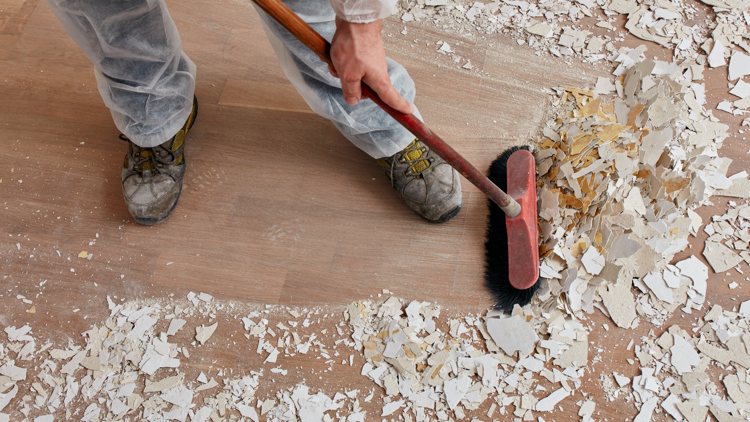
How long is the work shoe at (x=154, y=176)? (in centimeters)
Answer:
29 centimeters
How long is the black broom bristles? (in centimeters)
Answer:
30 centimeters
Checking: how far is the black broom bristles from my camera right now? (in centimeters)
Answer:
125 centimeters
